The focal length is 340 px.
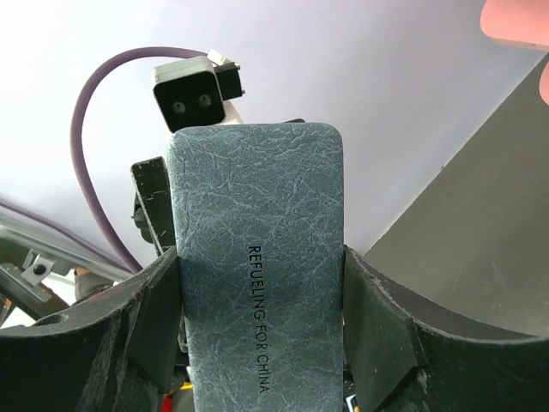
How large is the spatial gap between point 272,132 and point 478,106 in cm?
73.5

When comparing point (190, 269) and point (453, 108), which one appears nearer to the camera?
point (190, 269)

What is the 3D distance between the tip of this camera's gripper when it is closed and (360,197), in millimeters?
654

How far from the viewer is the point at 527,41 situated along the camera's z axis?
1.266 ft

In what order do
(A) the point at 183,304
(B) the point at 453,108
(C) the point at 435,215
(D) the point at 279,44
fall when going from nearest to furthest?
1. (A) the point at 183,304
2. (D) the point at 279,44
3. (C) the point at 435,215
4. (B) the point at 453,108

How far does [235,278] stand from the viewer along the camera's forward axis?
0.121 meters

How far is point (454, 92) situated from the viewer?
66.9cm

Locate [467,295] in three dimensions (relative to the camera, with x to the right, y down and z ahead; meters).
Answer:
(0.298, 0.134, 0.513)

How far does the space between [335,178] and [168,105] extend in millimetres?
150

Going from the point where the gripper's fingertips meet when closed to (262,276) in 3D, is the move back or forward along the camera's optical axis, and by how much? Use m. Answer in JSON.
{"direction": "back", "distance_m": 0.028}

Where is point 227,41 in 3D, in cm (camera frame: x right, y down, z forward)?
(-8.0, -28.7, 57.3)

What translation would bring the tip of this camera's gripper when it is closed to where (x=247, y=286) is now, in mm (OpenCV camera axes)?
(-6, 8, -28)

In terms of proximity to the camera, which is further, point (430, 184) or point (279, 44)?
point (430, 184)

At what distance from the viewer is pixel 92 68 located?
55.9 centimetres

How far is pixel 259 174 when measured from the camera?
11.9cm

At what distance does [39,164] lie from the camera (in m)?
0.627

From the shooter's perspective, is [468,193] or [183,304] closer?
[183,304]

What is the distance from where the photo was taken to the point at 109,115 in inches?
23.61

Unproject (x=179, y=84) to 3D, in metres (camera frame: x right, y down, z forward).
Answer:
(-0.061, -0.081, 0.217)

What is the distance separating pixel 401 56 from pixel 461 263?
388 millimetres

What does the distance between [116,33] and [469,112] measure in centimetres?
68.7

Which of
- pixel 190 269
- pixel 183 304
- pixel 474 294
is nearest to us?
pixel 183 304

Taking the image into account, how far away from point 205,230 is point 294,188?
0.116 feet

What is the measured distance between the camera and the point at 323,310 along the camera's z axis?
0.392 ft

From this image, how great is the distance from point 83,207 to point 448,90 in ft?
2.539

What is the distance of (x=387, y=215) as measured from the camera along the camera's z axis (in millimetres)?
804

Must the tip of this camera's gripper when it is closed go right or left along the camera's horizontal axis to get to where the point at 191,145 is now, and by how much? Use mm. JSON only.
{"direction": "left", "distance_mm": 25}
